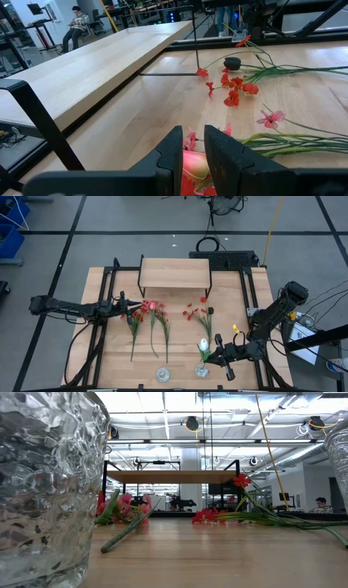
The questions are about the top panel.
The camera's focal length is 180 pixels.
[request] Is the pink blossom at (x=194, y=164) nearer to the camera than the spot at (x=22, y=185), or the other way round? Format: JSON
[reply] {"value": "pink blossom at (x=194, y=164)"}
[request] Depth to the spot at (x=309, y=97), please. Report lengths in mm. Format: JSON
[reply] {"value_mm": 337}
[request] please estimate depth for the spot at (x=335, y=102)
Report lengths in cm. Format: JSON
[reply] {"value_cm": 31.1}
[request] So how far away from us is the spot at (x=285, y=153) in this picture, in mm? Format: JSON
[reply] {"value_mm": 240}
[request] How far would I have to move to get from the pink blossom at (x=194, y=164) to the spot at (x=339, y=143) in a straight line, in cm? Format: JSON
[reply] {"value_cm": 19.7}
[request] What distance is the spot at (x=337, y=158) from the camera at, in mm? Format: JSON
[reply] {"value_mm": 223}
